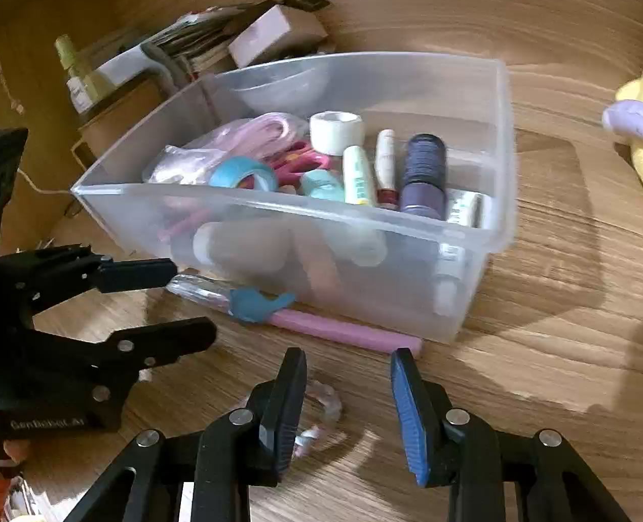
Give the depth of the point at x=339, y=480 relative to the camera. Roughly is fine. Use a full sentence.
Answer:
The distance between the lens and the point at x=339, y=480 is 10 cm.
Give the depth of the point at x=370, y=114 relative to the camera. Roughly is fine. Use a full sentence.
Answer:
The distance between the lens and the point at x=370, y=114 is 22 cm.
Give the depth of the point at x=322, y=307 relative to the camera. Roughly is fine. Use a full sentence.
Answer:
The distance between the lens and the point at x=322, y=307 is 15 cm.
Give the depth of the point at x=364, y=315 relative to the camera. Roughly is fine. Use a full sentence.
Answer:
The distance between the lens and the point at x=364, y=315 is 14 cm.
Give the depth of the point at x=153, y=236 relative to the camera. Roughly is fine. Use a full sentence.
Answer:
The distance between the lens and the point at x=153, y=236 is 18 cm.
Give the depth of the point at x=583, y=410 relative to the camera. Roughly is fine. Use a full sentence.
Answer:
The distance between the lens and the point at x=583, y=410 is 9 cm.
